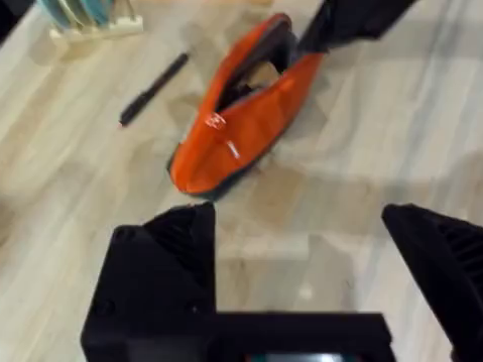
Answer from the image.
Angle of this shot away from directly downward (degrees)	18
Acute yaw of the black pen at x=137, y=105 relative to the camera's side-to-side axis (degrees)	52
